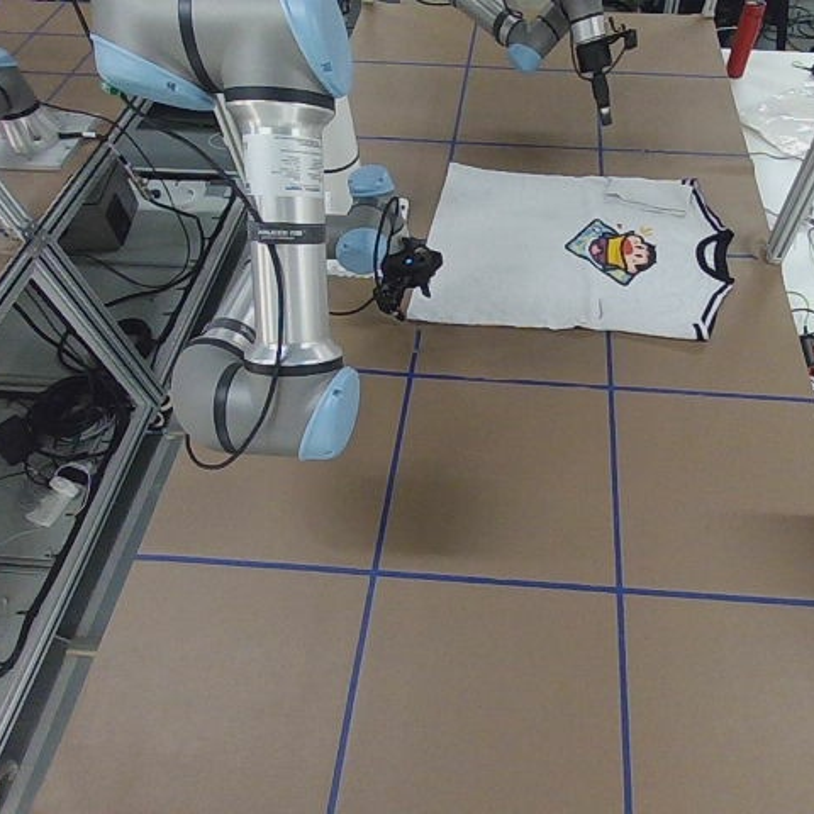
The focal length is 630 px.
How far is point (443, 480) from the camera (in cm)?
111.7
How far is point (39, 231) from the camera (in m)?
1.559
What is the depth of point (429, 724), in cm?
89.5
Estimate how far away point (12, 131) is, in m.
1.681
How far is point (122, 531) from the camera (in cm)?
197.2
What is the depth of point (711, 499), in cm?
110.0
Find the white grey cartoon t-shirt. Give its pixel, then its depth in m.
(506, 246), 1.466 m
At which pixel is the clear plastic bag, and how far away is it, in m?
(791, 117), 1.969 m
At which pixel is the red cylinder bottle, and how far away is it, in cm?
(748, 27), 198.0 cm
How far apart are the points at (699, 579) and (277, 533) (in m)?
0.705
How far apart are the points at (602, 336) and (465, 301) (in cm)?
30.8
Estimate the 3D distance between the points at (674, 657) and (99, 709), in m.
0.848
